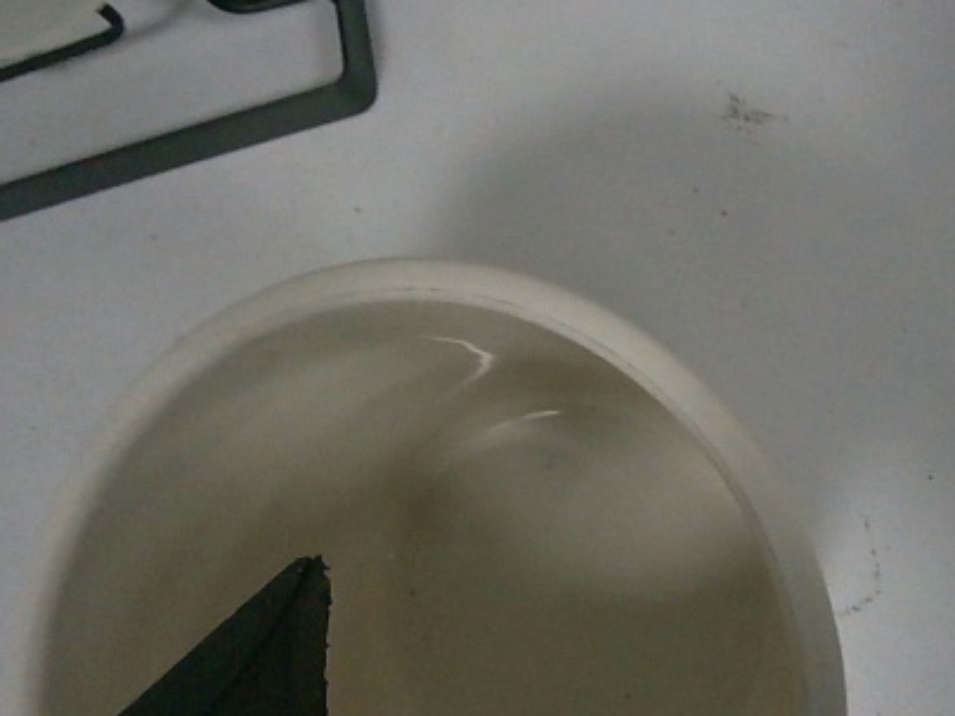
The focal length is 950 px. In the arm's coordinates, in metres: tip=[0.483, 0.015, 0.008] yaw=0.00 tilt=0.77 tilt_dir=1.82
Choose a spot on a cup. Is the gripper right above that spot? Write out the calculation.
Cup: at (587, 665)
Spot straight below the gripper: (732, 563)
Error right in the picture ~ -0.027 m
Error up in the picture ~ -0.019 m
Picture right, in the arm's axes = (cos(yaw), sin(yaw)) = (cos(0.00), sin(0.00)) = (1.000, 0.000)
Picture up, in the arm's axes = (-sin(yaw), cos(yaw)) = (0.000, 1.000)
Move = error right * picture right + error up * picture up = -0.027 * (1.000, 0.000) + (-0.019) * (0.000, 1.000) = (-0.027, -0.019) m
Goal = tip + move = (0.483, 0.015) + (-0.027, -0.019) = (0.456, -0.004) m
Length of the move = sqrt((-0.027)**2 + (-0.019)**2) = 0.033 m
Lined up (within 0.02 m)? 0.033 >= 0.02, so no
